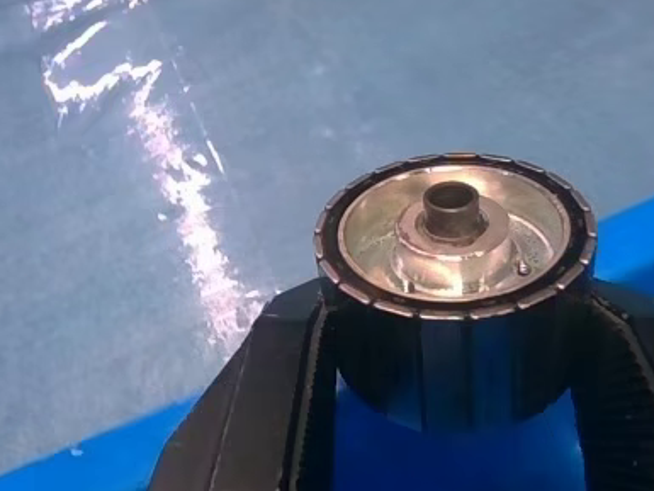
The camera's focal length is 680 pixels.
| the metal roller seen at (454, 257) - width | 3 cm |
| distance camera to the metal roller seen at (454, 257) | 8 cm |
